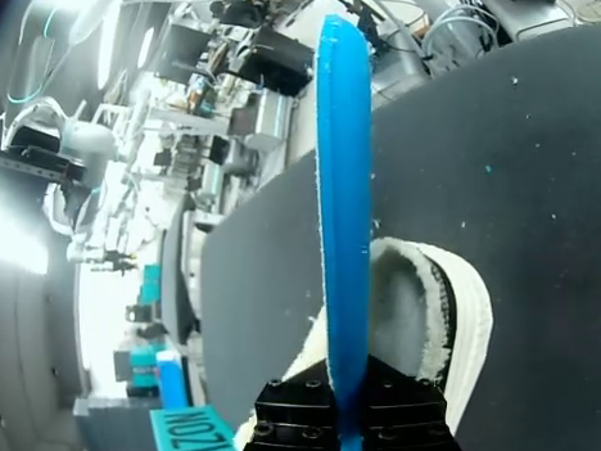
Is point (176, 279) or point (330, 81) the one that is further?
point (176, 279)

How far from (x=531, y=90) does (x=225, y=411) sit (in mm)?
615

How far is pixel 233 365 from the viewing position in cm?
39.3

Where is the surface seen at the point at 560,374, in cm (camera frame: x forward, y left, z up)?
(6.6, -11.7, -6.5)

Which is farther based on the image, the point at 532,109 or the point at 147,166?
the point at 147,166

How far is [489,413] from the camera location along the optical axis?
0.09m

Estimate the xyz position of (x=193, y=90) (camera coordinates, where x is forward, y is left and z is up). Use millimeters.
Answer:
(2074, 991, 1205)

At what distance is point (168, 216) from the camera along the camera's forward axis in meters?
3.75

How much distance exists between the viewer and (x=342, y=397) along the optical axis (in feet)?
0.23

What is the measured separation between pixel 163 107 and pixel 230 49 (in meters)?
0.69

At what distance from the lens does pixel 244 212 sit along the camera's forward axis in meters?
0.42

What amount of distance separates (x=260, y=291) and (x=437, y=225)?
241mm

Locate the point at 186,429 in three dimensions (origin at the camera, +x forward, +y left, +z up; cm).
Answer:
(37.9, 24.2, -37.1)

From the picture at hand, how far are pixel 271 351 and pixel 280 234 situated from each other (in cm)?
13.4

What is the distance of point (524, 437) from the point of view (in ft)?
0.22

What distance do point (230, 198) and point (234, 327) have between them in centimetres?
251.9

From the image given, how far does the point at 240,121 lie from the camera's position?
1.84 meters

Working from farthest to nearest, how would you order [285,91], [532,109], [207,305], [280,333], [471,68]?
[285,91] → [207,305] → [280,333] → [471,68] → [532,109]

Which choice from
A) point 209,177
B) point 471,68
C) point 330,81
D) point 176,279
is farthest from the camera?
point 209,177

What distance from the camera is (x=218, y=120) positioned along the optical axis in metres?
1.99

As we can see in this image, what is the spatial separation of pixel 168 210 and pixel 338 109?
4.17m

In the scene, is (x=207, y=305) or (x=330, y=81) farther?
(x=207, y=305)

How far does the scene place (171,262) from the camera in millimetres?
1376
